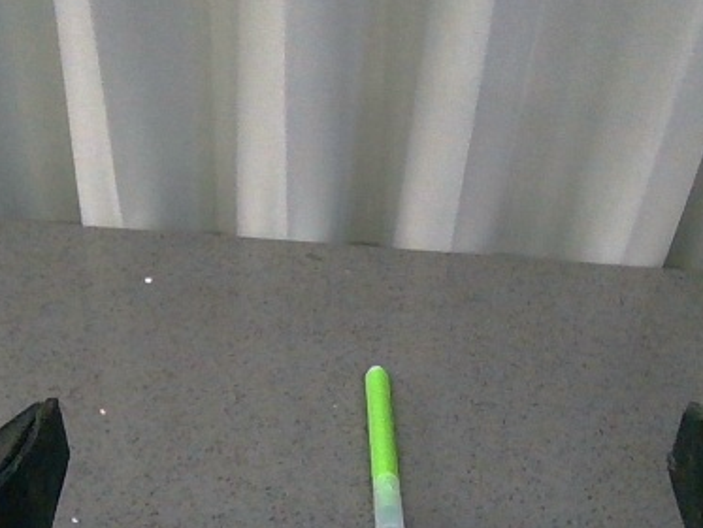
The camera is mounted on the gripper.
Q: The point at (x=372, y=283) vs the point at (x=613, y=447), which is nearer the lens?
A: the point at (x=613, y=447)
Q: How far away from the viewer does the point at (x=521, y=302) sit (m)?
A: approx. 0.634 meters
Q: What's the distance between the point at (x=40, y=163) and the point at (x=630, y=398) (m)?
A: approx. 0.542 meters
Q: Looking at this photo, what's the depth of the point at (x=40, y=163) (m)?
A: approx. 0.686 meters
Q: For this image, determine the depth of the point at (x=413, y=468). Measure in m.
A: approx. 0.460 meters
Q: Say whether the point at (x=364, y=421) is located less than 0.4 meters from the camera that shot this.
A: no
